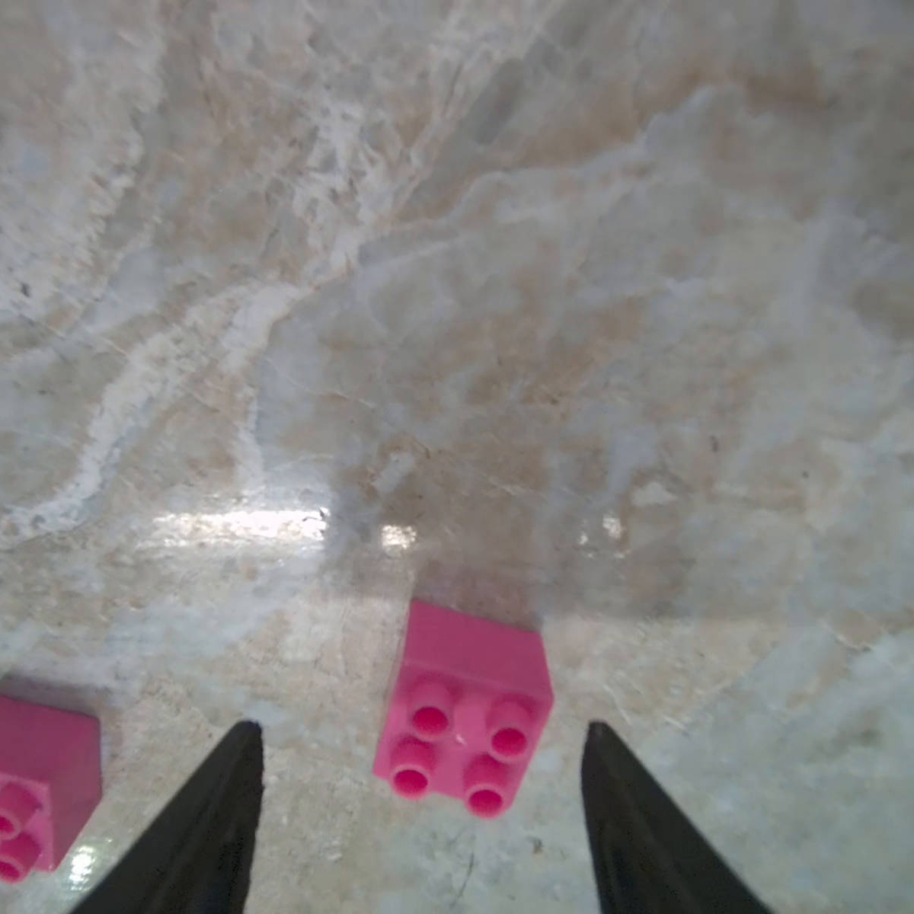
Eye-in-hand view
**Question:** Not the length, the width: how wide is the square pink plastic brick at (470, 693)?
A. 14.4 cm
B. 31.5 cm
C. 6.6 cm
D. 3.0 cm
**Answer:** D

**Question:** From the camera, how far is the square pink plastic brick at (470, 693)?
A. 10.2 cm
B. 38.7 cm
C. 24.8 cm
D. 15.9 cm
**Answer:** A

